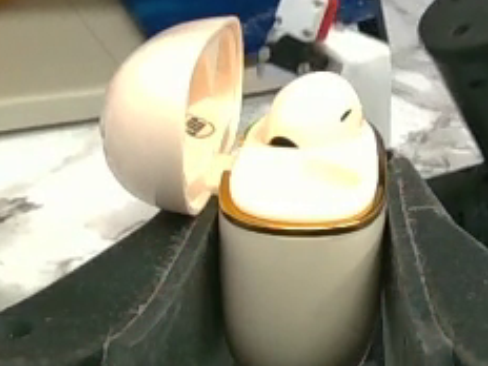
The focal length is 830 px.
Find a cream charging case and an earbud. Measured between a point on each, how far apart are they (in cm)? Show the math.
Cream charging case: pixel (301, 209), depth ≈ 10.4 cm
Earbud: pixel (314, 110), depth ≈ 12.9 cm
Difference across the image ≈ 1.1 cm
Depth difference = 12.9 - 10.4 = 2.5 cm
Total distance = √(difference across the image² + depth difference²) = √(1.1² + 2.5²) = 2.7 cm
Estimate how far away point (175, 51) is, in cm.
10.8
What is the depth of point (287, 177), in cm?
11.3
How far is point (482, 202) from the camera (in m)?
0.303
